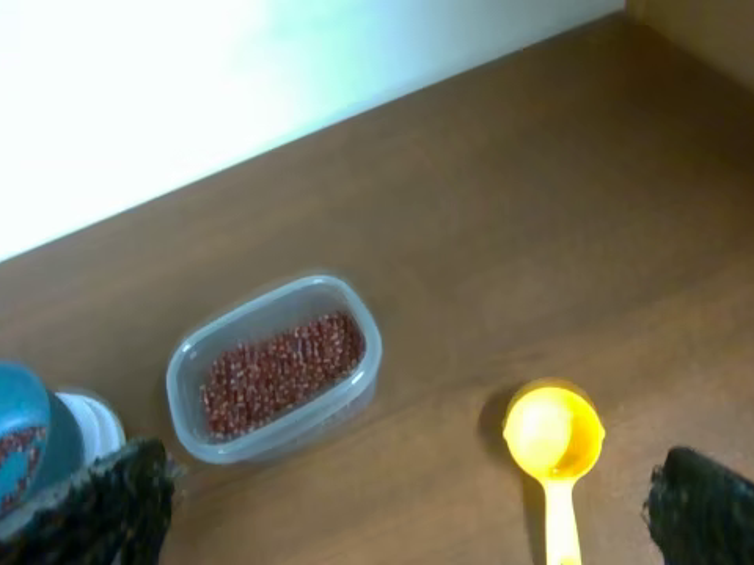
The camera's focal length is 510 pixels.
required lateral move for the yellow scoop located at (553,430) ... Right
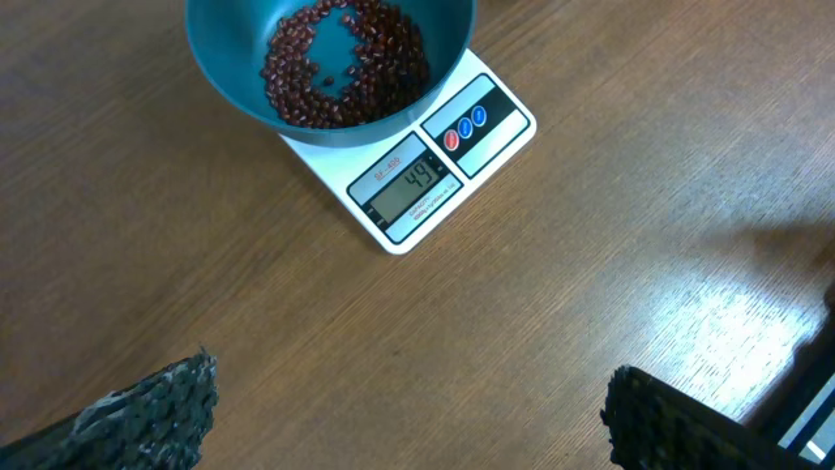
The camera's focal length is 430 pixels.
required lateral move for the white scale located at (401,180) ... Left
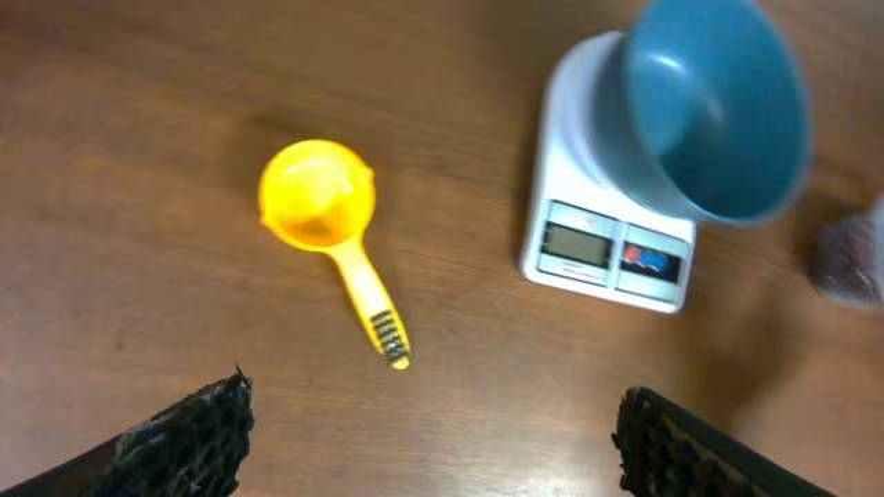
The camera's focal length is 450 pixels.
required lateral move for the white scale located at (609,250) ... Right
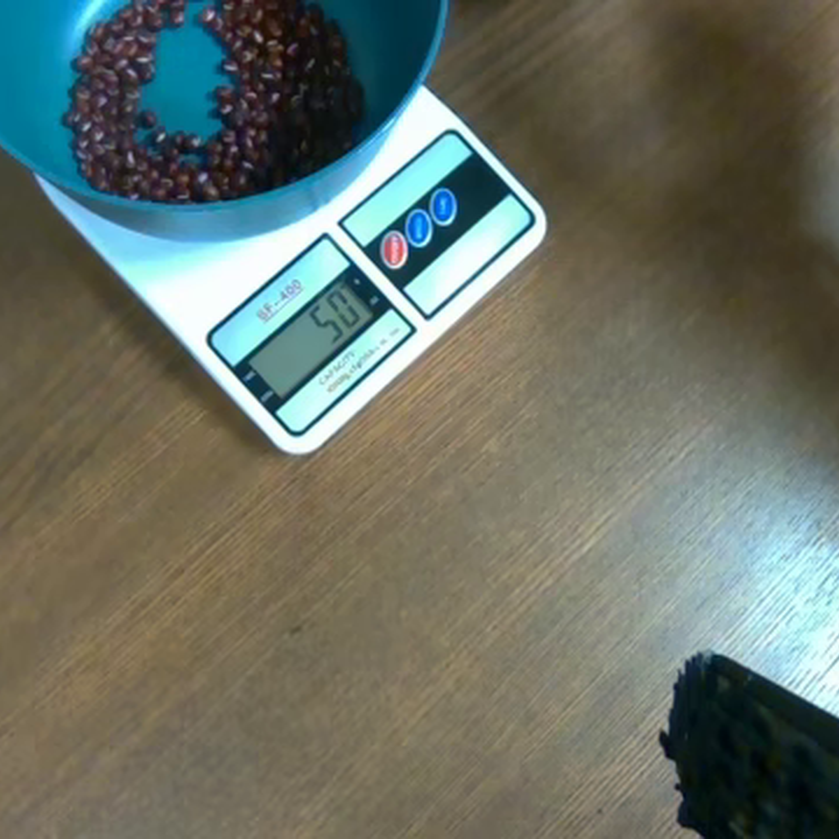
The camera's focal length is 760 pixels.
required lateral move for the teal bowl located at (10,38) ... Left
